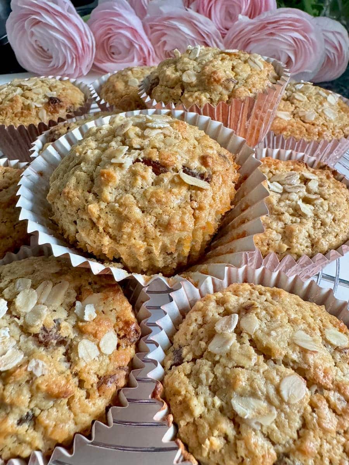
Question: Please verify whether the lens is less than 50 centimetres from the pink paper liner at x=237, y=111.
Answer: Yes.

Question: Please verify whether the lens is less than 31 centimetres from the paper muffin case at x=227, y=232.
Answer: Yes.

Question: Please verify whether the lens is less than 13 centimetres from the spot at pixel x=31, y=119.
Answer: No.

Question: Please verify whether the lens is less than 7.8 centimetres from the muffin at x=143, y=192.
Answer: No.

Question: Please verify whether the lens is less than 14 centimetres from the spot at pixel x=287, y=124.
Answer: No.

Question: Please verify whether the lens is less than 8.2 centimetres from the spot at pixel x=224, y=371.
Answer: No.

